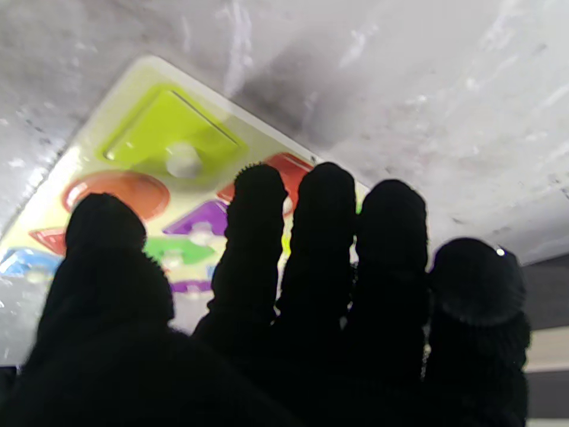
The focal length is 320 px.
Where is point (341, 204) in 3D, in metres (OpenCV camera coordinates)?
(0.018, -0.003, 0.103)

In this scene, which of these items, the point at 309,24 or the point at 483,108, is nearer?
the point at 309,24

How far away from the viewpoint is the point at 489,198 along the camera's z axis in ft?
0.740

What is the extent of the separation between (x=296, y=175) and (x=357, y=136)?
3.4cm

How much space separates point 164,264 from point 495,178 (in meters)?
0.231

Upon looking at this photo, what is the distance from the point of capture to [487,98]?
0.134 m

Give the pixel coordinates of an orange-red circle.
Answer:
(120,189)

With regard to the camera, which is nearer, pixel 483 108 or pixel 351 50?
pixel 351 50

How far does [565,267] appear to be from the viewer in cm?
36.2

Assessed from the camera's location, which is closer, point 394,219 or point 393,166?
point 394,219

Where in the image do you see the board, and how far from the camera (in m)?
(152, 70), 0.100 m

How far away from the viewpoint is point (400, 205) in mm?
94

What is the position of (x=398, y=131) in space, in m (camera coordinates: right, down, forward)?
(0.051, -0.037, 0.147)

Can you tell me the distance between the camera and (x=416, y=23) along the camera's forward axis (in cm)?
10.0

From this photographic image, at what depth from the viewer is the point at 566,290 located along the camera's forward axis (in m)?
0.358

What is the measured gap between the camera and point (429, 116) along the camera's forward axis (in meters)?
0.140

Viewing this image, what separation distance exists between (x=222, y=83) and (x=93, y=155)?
0.064m

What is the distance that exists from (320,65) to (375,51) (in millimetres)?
18

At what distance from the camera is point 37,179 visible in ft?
0.470
